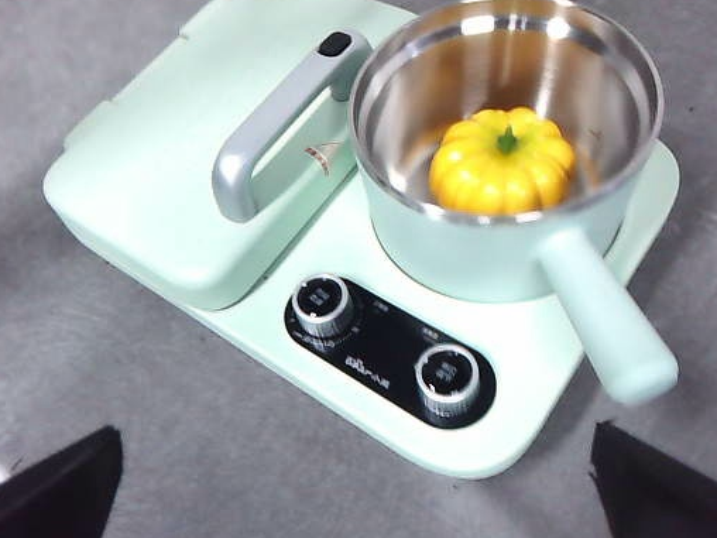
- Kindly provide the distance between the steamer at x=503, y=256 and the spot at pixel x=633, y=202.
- about 11.8 cm
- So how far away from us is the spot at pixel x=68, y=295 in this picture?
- about 47.8 cm
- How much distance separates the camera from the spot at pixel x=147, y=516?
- about 38.6 cm
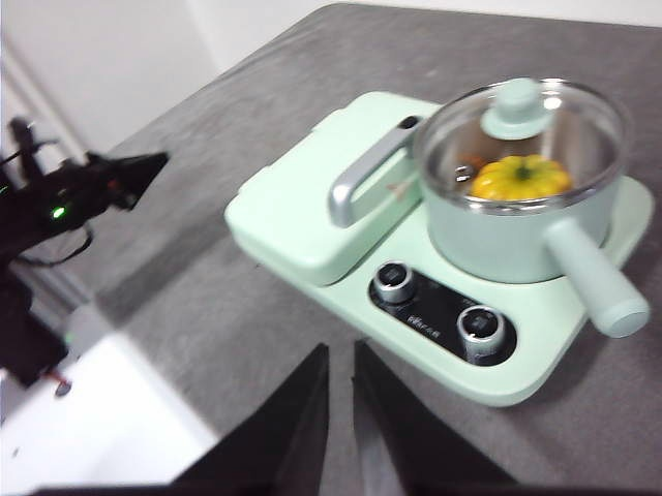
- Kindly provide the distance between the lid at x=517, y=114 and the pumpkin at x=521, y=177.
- about 6.1 cm
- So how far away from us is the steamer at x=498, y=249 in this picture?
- about 36.1 cm
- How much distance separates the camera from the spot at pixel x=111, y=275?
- about 61.7 cm
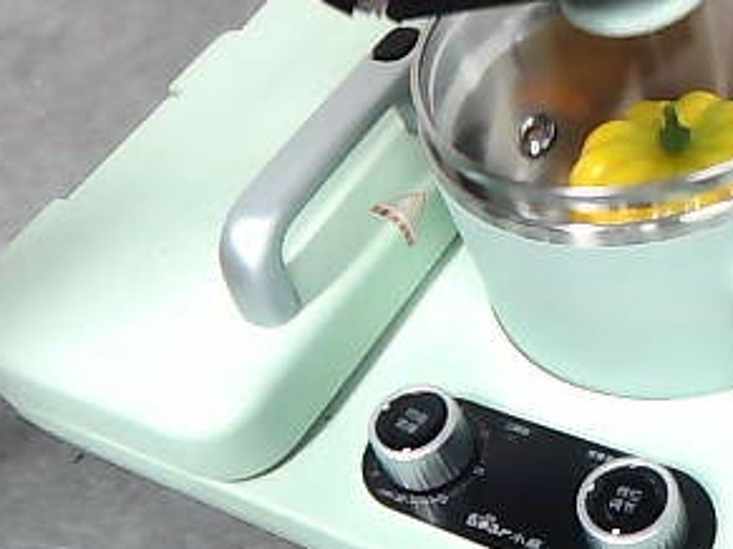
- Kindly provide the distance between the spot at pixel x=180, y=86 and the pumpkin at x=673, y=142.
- about 27.2 cm
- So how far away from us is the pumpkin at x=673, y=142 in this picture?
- about 38.6 cm
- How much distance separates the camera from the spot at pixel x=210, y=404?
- about 41.8 cm
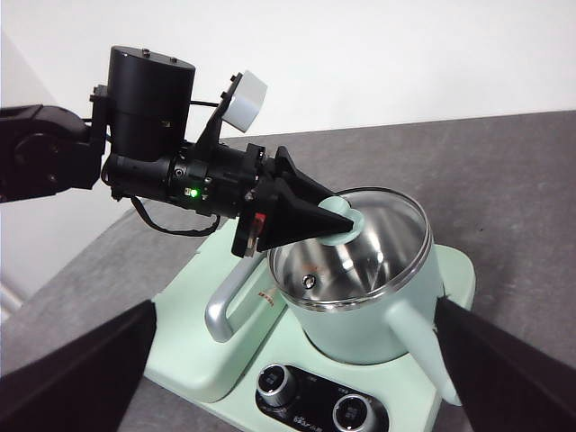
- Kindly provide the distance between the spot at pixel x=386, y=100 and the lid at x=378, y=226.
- about 50.1 cm
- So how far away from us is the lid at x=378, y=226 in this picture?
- about 37.5 cm
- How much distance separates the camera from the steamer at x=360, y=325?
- about 34.4 cm
